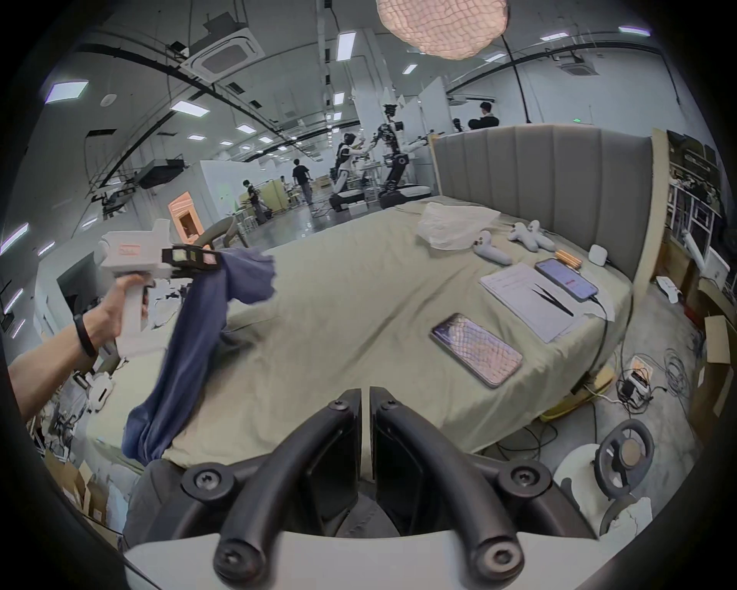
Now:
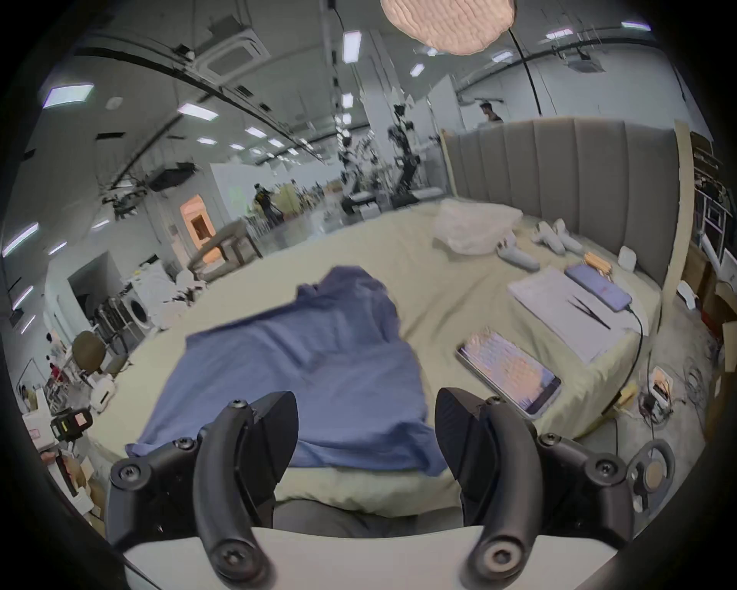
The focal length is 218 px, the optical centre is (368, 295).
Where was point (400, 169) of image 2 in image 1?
[389, 167]
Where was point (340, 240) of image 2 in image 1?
[327, 237]
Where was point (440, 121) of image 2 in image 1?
[429, 120]
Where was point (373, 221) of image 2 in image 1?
[360, 219]
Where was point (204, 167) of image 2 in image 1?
[193, 164]
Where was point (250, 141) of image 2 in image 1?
[239, 137]
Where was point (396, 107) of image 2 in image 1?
[387, 107]
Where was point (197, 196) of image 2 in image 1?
[186, 193]
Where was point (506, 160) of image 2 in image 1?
[487, 163]
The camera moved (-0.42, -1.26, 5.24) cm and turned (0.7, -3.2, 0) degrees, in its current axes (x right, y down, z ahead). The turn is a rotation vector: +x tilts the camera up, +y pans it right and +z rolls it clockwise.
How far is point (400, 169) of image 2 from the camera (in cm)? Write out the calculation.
Same point in image 1: (389, 167)
Lens distortion: too large to triangulate
Depth ≈ 249.7 cm
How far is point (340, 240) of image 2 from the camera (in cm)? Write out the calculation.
Same point in image 1: (327, 237)
Lens distortion: small
With the camera's turn undone = (327, 237) rotated by (-0.7, 3.2, 0) degrees = (340, 240)
Disparity in x = 340 - 340 = 0 px, too small to triangulate
Depth ≈ 94.0 cm
